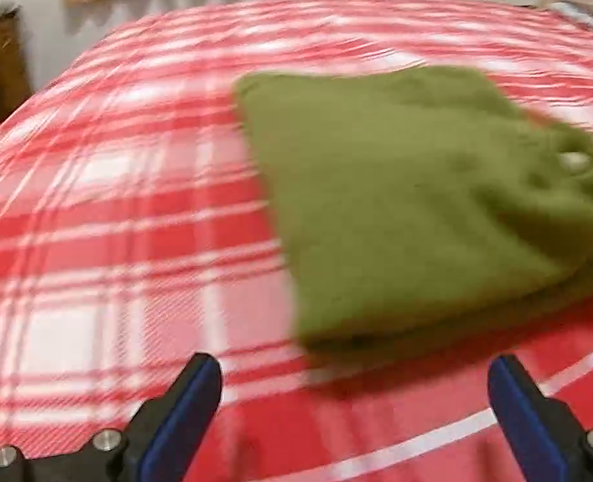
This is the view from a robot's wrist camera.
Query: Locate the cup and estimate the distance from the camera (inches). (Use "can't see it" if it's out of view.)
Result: can't see it
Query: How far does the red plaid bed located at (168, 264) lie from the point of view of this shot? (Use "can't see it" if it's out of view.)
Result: 8.7 inches
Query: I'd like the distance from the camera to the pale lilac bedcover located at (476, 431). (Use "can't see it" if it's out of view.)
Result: can't see it
